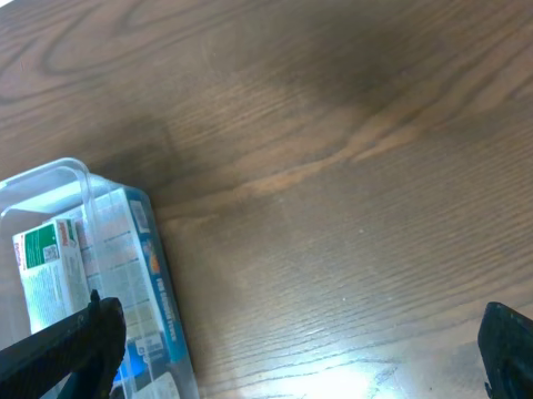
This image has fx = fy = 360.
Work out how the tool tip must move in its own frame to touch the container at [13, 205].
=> left by 10.2 inches / down by 2.7 inches / forward by 8.4 inches
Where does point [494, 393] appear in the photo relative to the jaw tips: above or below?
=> below
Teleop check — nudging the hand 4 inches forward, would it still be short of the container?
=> yes
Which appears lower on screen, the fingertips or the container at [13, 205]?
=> the fingertips
